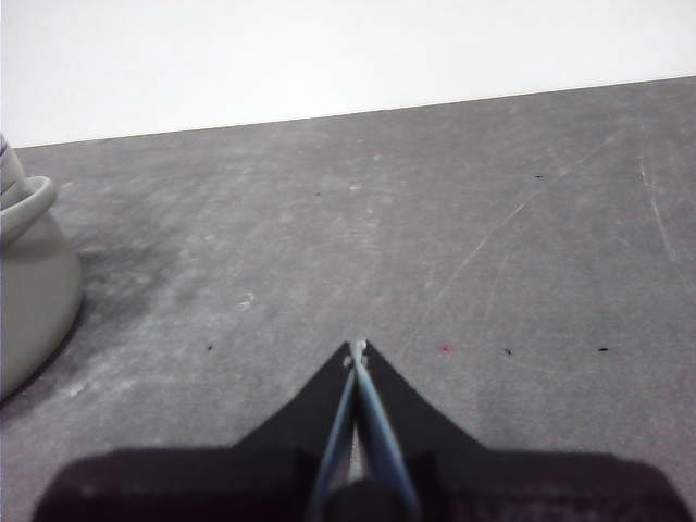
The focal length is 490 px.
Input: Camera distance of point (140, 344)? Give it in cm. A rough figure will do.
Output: 35 centimeters
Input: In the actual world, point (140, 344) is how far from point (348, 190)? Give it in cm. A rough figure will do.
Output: 26 centimeters
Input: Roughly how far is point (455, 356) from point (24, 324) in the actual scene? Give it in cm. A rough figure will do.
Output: 27 centimeters
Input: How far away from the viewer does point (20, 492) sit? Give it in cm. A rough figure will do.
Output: 26 centimeters
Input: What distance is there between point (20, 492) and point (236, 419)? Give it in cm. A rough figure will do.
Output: 12 centimeters
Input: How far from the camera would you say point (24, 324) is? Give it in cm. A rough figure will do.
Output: 31 centimeters
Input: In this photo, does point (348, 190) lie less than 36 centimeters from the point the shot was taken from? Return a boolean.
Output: False
